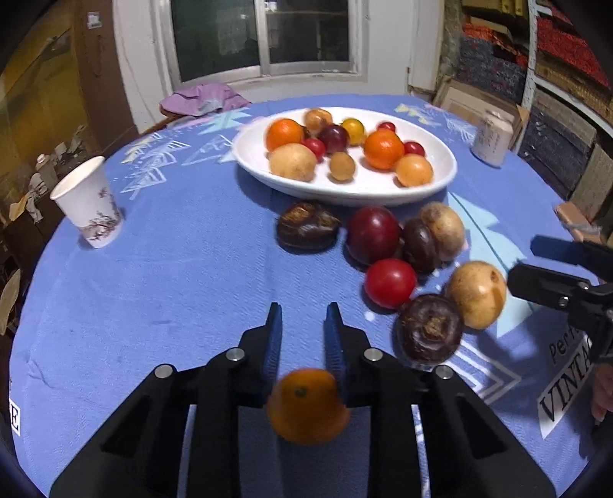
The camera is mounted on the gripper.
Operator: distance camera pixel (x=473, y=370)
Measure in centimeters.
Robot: Looks like 10.4cm.
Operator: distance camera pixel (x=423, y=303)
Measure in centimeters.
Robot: Looks like 11.7cm.
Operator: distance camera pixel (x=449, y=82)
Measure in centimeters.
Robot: Looks like 96.5cm.
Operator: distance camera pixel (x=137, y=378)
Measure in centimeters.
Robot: Looks like 10.7cm.
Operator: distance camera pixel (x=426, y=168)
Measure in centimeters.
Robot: Looks like 18.8cm.
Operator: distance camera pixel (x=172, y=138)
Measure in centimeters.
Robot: Looks like 37.4cm.
